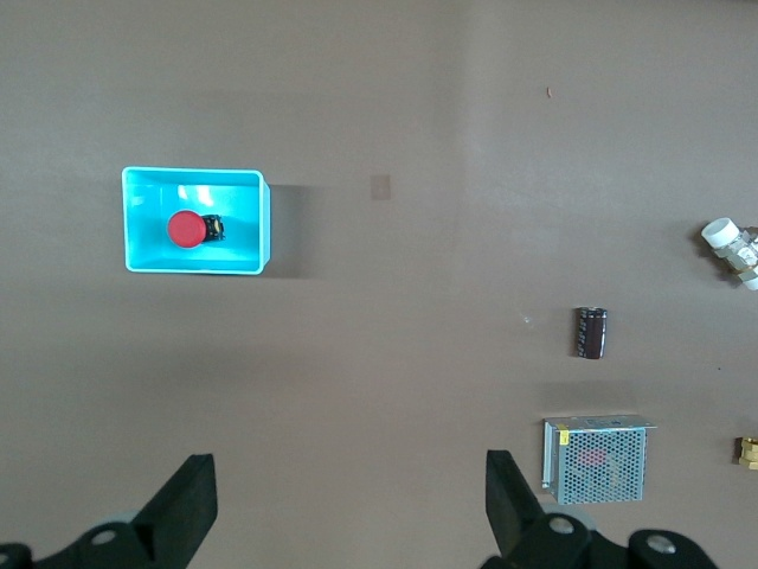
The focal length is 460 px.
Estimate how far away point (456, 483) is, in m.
0.598
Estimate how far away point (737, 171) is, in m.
0.562
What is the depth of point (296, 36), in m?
0.522
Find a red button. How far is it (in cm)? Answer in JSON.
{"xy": [185, 224], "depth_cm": 46.5}
